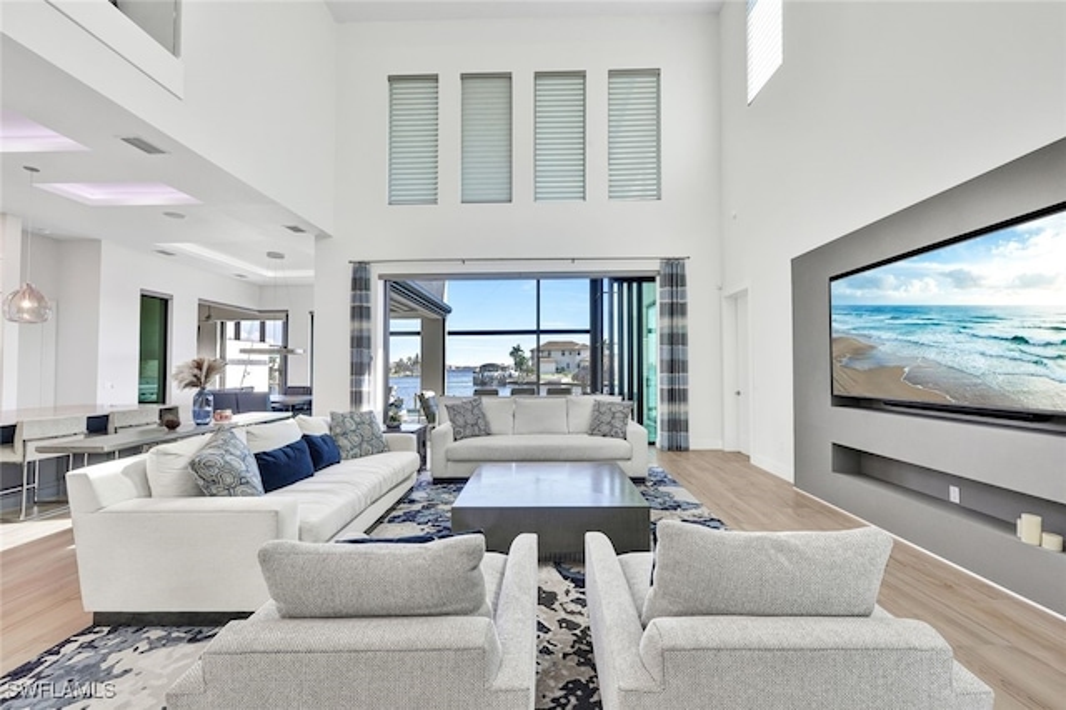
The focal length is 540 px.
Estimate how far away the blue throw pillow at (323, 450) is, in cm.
391.2
